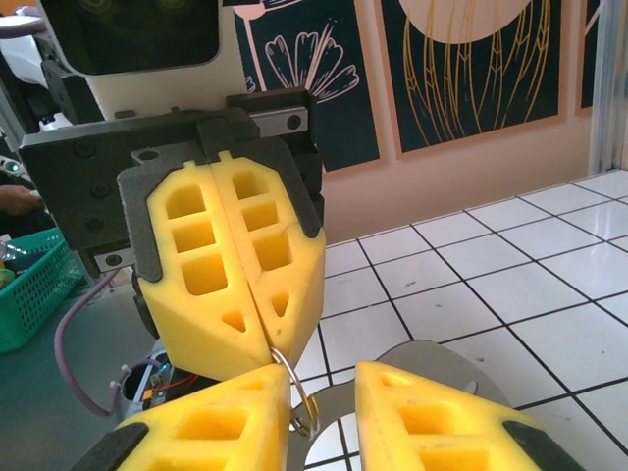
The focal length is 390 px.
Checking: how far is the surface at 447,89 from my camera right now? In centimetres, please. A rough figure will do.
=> about 69 centimetres
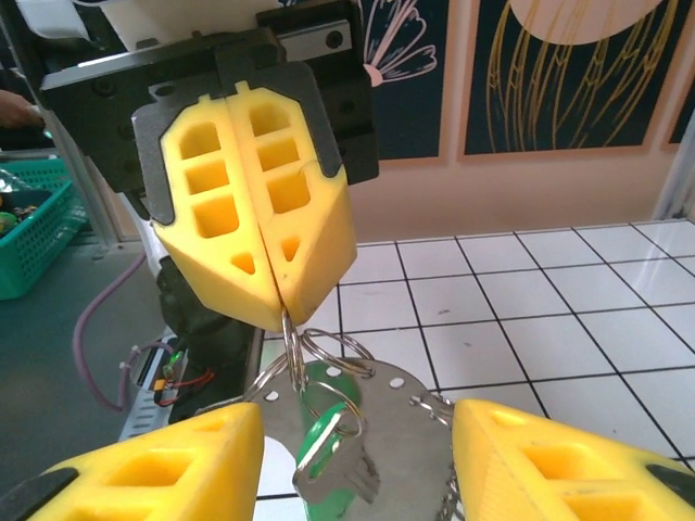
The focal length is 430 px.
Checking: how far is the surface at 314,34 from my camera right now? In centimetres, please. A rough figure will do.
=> about 14 centimetres
